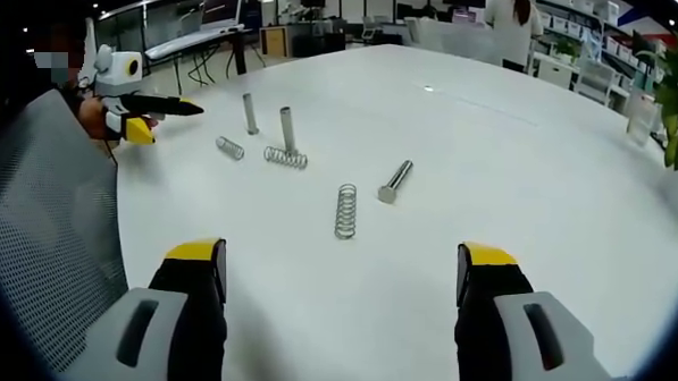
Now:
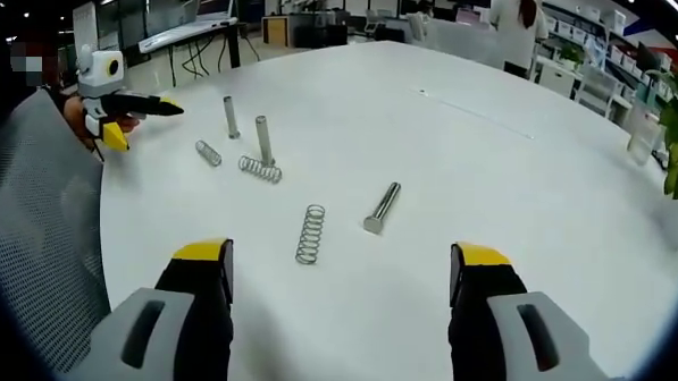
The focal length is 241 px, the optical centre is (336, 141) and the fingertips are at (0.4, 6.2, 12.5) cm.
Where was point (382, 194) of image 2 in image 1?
[399, 172]
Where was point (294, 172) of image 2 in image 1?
[318, 159]
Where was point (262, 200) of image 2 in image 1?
[288, 187]
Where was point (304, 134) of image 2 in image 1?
[323, 126]
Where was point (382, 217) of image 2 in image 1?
[395, 187]
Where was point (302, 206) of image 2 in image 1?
[331, 188]
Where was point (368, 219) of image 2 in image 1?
[383, 189]
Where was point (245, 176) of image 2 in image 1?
[271, 165]
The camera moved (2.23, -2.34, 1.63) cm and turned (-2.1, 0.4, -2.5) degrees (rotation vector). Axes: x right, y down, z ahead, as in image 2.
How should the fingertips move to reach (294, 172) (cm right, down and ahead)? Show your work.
In image 1: (318, 159)
Lens distortion: small
Without the rotation = (318, 159) rotated by (2.1, -0.4, 2.5) degrees = (316, 149)
Shift in y = 149 - 172 = -23 px
Pixels from centre = 149 - 141 = 8 px
Depth = (focal length * move down - pixels from centre * move ahead) / shift = (241 * (-2.34) - 8 * 1.63) / (-23) = (-563.94 - 13.04) / (-23) = -576.98 / (-23) = 25.1 cm
Right of the camera ~ -4.5 cm
Down from the camera ~ 3.4 cm
From the fingertips = (right, down, depth) - fingertips = (-4.5, 3.4, 25.1) - (0.4, 6.2, 12.5) = (-4.9, -2.8, 12.6) cm
Between the fingers? no
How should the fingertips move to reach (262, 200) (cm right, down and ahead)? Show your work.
In image 1: (288, 187)
Lens distortion: too large to triangulate
Depth by eye ~ 21.8 cm
Right of the camera ~ -7.1 cm
Down from the camera ~ 5.7 cm
From the fingertips = (right, down, depth) - fingertips = (-7.1, 5.7, 21.8) - (0.4, 6.2, 12.5) = (-7.5, -0.5, 9.3) cm
Between the fingers? no
